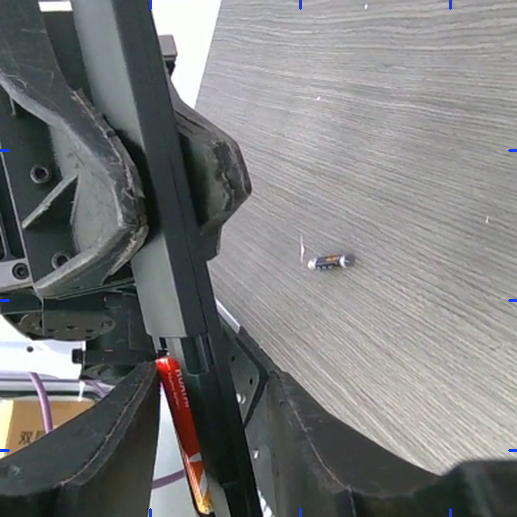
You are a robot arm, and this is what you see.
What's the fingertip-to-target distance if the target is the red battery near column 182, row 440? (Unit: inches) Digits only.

0.9

